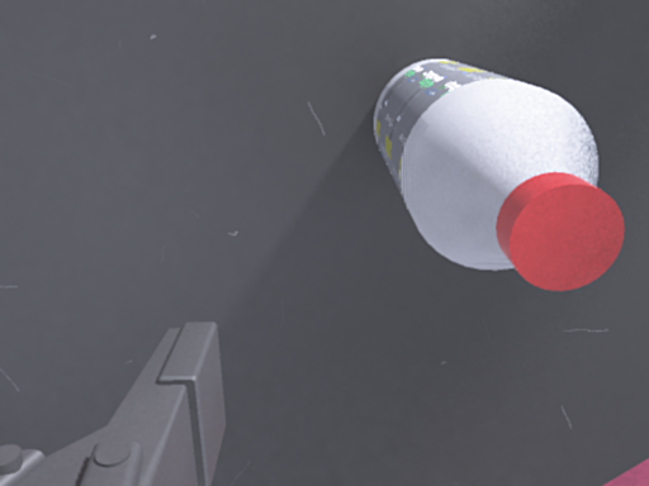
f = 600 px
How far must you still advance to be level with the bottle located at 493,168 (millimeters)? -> Approximately 66 mm
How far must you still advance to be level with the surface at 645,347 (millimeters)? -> Approximately 234 mm
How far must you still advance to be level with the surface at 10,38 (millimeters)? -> Approximately 228 mm
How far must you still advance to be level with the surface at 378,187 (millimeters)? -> Approximately 231 mm
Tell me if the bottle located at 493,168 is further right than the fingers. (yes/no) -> Yes
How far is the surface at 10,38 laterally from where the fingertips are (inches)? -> Left: 7.6 in
